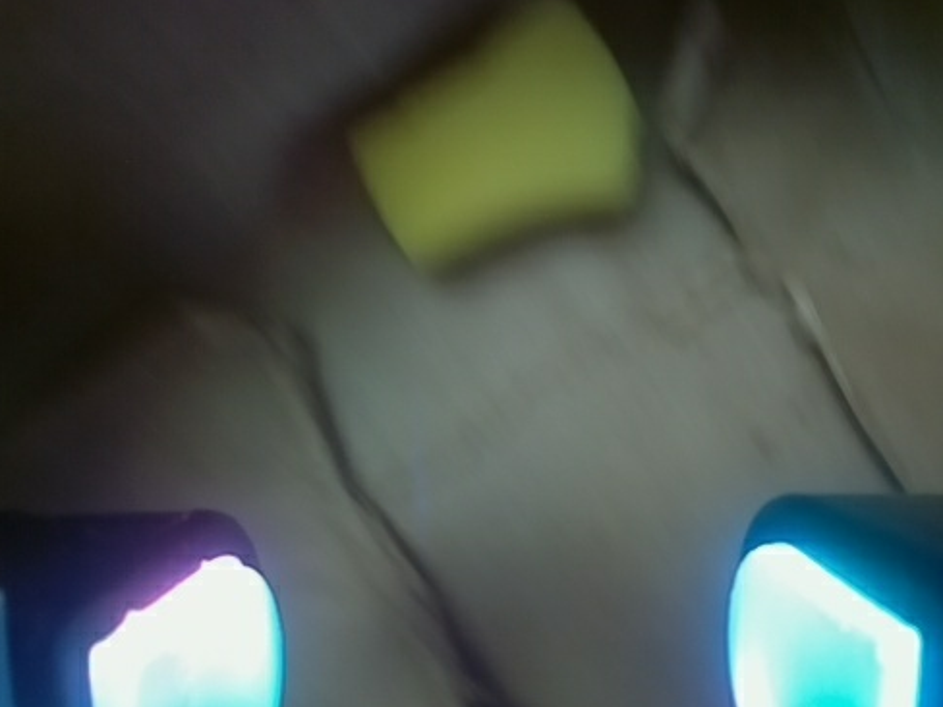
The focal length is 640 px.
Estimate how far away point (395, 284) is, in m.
0.154
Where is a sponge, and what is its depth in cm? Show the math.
Pixel: (503, 128)
Opposite edges: (372, 203), (623, 78)
Apparent size = sqrt((623 - 372)^2 + (203 - 78)^2) = 280 px
Actual size: about 5.7 cm
Depth = focal length * actual size / apparent size = 640 * 5.7 / 280 = 13.0 cm
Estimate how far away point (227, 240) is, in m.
0.151
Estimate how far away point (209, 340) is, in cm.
14.6
